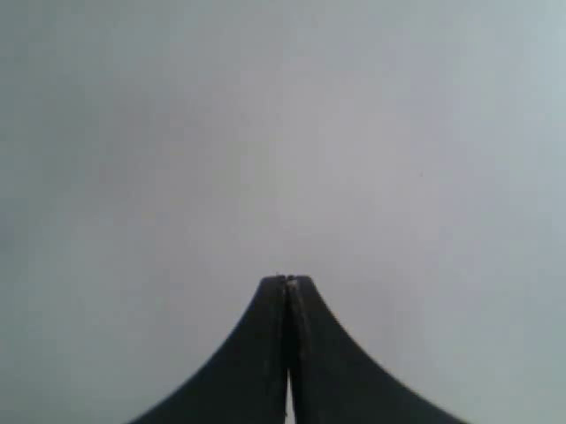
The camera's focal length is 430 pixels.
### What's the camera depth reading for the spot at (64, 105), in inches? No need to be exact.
roughly 22 in

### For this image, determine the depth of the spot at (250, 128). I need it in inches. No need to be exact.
roughly 23 in

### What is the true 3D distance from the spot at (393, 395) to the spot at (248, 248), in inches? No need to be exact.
roughly 22 in

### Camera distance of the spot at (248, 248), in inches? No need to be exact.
roughly 25 in

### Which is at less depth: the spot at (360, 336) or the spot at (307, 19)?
the spot at (307, 19)

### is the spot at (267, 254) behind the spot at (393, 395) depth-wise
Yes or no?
yes

